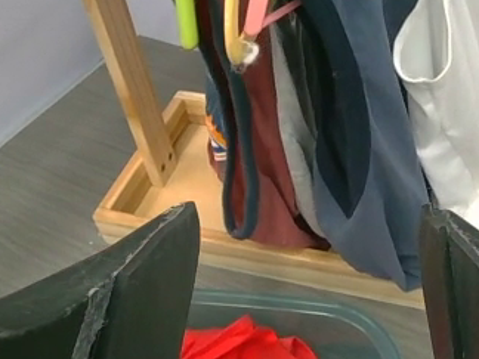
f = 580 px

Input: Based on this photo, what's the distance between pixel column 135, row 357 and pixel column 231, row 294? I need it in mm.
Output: around 481 mm
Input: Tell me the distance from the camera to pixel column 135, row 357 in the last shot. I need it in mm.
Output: around 106 mm
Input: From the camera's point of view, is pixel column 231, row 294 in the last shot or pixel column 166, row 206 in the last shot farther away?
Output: pixel column 166, row 206 in the last shot
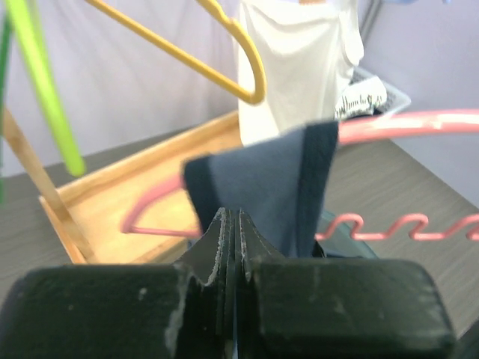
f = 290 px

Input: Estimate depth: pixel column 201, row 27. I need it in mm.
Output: around 626 mm
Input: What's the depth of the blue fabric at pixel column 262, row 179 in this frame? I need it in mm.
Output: around 155 mm
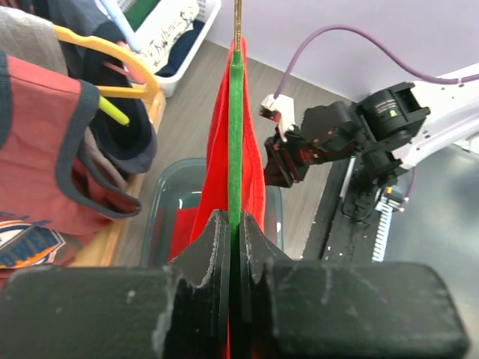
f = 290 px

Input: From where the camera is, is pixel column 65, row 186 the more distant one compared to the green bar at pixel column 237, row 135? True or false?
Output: true
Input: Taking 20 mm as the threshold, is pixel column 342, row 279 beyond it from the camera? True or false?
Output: true
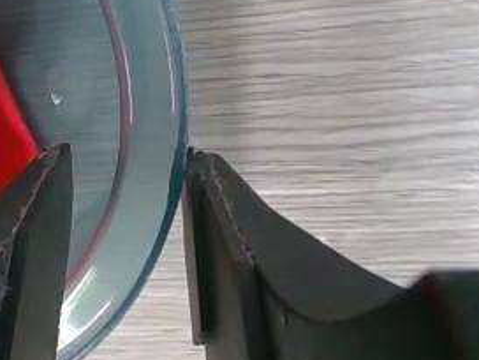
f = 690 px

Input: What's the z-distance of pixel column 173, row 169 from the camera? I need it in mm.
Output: around 206 mm
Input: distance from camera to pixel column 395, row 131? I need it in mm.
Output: around 212 mm
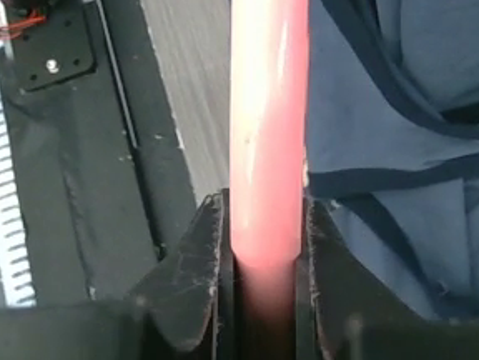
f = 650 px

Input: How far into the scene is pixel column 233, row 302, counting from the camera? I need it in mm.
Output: around 97 mm
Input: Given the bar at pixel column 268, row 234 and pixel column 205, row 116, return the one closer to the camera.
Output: the bar at pixel column 268, row 234
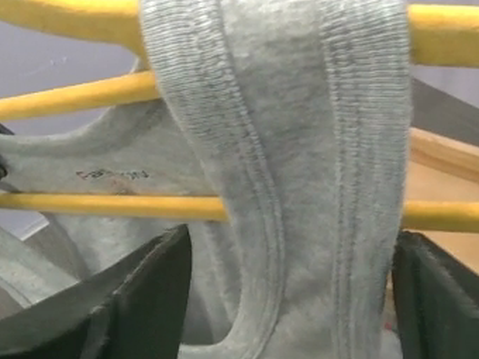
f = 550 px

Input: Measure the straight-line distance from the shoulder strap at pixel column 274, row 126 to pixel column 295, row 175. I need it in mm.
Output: around 14 mm
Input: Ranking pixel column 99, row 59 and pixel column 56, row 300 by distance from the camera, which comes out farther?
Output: pixel column 99, row 59
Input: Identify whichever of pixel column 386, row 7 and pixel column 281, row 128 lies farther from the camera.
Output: pixel column 281, row 128
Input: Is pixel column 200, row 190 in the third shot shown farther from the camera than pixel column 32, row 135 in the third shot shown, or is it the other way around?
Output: pixel column 200, row 190 in the third shot shown
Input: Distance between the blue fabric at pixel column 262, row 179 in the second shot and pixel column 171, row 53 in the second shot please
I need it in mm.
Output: around 250 mm
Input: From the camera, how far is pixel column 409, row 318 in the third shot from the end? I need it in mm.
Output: around 41 mm
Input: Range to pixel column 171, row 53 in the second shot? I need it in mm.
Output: around 336 mm
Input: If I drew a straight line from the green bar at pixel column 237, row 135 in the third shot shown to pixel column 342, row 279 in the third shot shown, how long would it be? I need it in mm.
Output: around 96 mm
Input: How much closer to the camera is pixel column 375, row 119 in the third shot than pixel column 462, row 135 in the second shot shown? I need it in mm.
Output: 305 mm
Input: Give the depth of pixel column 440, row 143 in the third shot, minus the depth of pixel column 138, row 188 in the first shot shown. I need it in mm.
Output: -220 mm
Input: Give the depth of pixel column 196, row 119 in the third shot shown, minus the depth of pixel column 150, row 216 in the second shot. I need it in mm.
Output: 152 mm
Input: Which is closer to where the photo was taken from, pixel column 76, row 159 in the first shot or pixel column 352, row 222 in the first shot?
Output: pixel column 352, row 222 in the first shot
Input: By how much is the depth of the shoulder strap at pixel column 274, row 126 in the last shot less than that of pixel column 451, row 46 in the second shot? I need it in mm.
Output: 586 mm
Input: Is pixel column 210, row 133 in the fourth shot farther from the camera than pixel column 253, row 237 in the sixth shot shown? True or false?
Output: true
